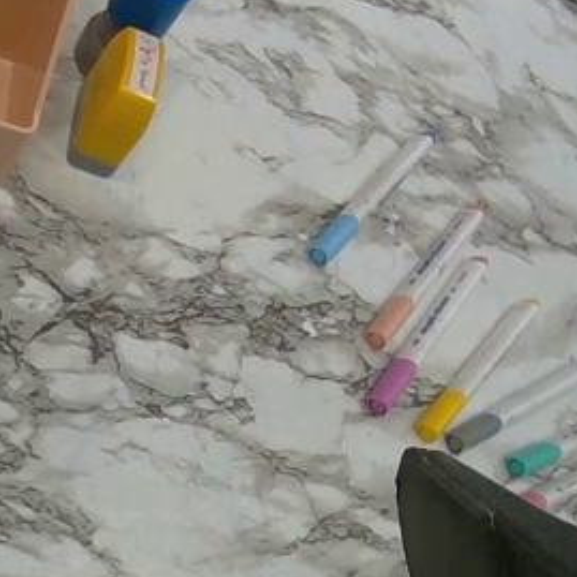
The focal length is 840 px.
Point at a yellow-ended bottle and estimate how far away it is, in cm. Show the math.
Pixel: (116, 101)
Edge pixels: (90, 169), (145, 32)
Span in pixels = √((145 - 90)² + (169 - 32)²) = 148 px
True span ≈ 6.0 cm
Depth = focal length × true span / span in pixels = 840 × 6.0 / 148 = 34.1 cm
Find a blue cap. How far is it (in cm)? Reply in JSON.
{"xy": [342, 230], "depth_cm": 40.7}
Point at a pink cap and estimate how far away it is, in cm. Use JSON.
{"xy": [397, 374], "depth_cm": 39.8}
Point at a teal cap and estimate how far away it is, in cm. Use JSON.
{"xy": [533, 460], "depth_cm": 42.4}
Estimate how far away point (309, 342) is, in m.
0.390
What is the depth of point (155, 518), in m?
0.327
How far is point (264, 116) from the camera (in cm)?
42.1
